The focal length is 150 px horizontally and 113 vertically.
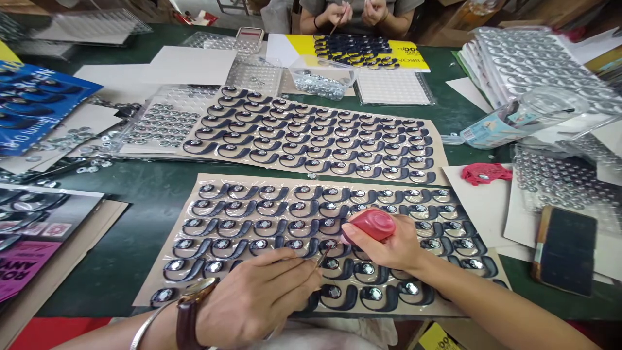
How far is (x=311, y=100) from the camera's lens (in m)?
0.418

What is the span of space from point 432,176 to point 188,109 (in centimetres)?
55.1

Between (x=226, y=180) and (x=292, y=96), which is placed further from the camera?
(x=292, y=96)

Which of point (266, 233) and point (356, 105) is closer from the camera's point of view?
point (266, 233)

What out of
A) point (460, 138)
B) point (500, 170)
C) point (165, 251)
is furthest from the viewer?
point (460, 138)

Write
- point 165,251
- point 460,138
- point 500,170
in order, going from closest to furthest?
1. point 165,251
2. point 500,170
3. point 460,138

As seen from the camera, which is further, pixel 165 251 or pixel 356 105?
pixel 356 105

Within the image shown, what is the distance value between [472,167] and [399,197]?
0.182 m

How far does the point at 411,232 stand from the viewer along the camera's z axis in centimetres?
16.9

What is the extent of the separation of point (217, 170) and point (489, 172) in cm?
55.8

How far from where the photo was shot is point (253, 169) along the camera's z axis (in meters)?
0.309

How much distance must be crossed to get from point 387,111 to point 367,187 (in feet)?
0.993

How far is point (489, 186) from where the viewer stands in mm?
308

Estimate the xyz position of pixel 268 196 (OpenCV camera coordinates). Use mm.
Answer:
(-91, 59, 284)

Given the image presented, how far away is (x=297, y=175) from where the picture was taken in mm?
306

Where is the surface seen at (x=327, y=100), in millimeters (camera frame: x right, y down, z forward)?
(28, -270, 424)

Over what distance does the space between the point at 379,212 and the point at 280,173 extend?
205mm

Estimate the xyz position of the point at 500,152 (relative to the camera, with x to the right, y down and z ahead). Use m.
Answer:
(0.440, -0.064, 0.363)

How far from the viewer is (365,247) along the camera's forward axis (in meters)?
0.170

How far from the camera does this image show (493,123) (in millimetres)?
315

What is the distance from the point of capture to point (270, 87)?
0.391 m

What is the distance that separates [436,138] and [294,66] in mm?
483

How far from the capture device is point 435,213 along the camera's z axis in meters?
0.288
